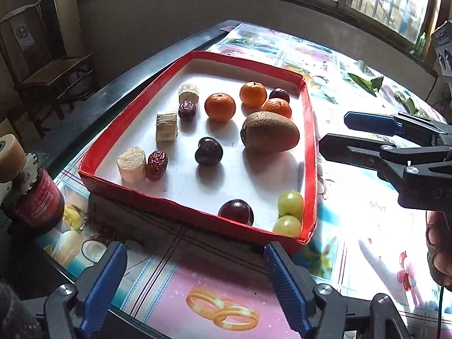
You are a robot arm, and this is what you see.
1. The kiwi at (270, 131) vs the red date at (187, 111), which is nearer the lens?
Looking at the kiwi at (270, 131) and the red date at (187, 111), the camera sits closer to the kiwi.
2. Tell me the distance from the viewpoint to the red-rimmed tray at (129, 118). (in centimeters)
Relative to the camera, the red-rimmed tray at (129, 118) sits at a depth of 24cm.
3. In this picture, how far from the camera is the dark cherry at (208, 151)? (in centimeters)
The dark cherry at (208, 151) lies at roughly 20cm from the camera.
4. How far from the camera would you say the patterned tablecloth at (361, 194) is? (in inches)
The depth of the patterned tablecloth at (361, 194) is 8in.
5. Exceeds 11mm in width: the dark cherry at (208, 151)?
yes
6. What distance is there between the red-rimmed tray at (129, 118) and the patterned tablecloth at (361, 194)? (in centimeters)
Straight-line distance, the red-rimmed tray at (129, 118) to the patterned tablecloth at (361, 194): 28cm.
